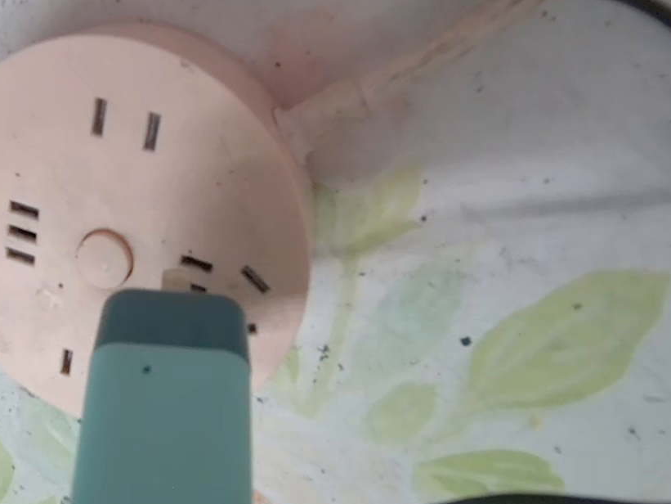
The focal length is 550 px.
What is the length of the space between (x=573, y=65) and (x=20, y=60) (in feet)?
0.404

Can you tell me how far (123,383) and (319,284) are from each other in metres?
0.089

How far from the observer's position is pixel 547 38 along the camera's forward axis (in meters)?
0.141

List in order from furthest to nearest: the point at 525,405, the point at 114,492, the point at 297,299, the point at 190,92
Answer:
the point at 525,405
the point at 297,299
the point at 190,92
the point at 114,492

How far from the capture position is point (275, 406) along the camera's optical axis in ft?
0.588

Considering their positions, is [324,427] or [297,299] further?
[324,427]

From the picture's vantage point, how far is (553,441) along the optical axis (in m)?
0.183

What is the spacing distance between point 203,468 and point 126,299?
0.102 ft

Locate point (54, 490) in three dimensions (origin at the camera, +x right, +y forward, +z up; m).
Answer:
(-0.108, 0.196, -0.089)

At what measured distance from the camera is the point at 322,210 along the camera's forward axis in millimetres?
155

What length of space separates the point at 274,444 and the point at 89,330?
7.7cm

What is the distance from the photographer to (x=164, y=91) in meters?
0.112

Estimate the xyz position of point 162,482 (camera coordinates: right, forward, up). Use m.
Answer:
(-0.023, 0.072, -0.030)

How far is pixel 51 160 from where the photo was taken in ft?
0.382

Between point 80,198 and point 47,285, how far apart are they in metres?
0.026

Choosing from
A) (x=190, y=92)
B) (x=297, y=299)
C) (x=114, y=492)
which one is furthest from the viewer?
(x=297, y=299)

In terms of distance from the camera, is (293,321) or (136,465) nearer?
(136,465)

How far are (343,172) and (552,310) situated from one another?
0.063 m

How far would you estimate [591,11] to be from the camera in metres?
0.139

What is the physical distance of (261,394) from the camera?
0.581 feet

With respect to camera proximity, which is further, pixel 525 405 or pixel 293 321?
pixel 525 405

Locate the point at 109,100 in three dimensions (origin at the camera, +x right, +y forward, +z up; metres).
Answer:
(-0.049, 0.112, 0.031)

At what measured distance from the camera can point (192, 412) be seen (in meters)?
0.079
